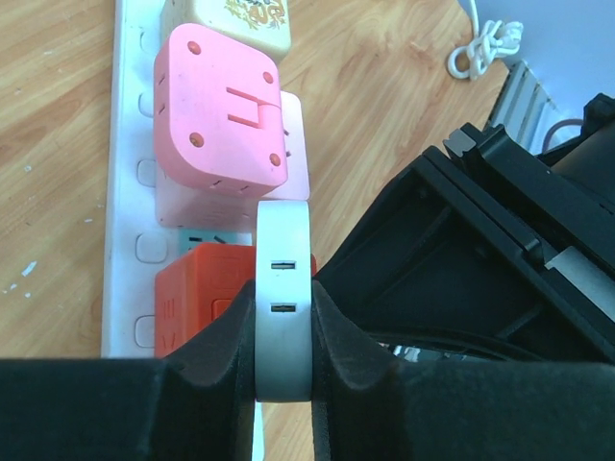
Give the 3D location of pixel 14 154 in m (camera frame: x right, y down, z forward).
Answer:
(-0.155, -0.040, 0.211)

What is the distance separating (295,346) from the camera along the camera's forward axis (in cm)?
11.4

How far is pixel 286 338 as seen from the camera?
0.115 meters

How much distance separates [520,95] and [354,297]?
558 millimetres

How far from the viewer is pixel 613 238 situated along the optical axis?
4.34 inches

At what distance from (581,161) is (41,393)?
15.1 centimetres

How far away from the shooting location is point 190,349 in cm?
8.4

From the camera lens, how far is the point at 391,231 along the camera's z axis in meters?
0.159

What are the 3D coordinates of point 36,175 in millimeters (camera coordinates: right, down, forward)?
(-145, -30, 214)

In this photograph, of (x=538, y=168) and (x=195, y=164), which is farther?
(x=195, y=164)

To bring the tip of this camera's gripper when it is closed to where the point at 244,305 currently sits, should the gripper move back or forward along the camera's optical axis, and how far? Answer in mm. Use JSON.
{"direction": "back", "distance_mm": 35}

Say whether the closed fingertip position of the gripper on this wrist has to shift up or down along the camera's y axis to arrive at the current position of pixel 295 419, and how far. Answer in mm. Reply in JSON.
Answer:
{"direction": "down", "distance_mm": 100}

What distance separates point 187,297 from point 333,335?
0.293 ft

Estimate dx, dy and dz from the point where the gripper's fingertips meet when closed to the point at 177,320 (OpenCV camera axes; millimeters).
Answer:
(-47, 18, 22)

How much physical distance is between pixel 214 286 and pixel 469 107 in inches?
17.20

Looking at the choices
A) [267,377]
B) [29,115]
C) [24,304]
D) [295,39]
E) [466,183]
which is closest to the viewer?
[267,377]

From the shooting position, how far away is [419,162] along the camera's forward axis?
0.473ft

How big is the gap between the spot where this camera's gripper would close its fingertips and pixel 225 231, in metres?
0.087

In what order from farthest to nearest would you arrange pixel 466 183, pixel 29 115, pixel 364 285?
pixel 29 115 > pixel 364 285 > pixel 466 183

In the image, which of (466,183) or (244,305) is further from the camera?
(466,183)

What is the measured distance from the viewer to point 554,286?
0.118m

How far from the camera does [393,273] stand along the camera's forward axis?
150mm

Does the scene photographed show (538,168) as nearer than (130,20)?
Yes

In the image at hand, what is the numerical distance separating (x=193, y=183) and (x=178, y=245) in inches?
2.62

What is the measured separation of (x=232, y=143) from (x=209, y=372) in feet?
0.355

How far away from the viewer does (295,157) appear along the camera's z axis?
0.661 feet

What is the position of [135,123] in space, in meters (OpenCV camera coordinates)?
(-0.094, -0.058, 0.222)
